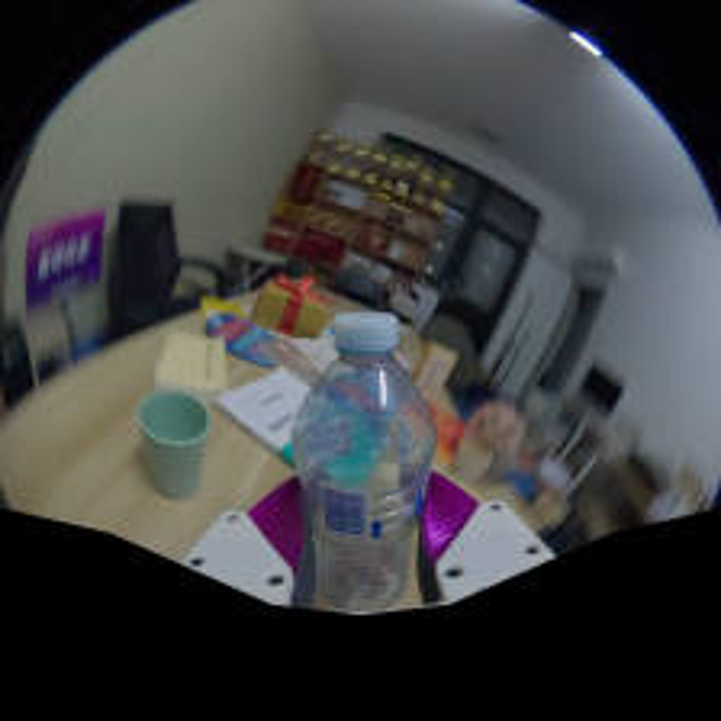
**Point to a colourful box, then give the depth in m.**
column 291, row 307, 0.7 m

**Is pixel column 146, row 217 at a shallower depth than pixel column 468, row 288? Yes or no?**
yes

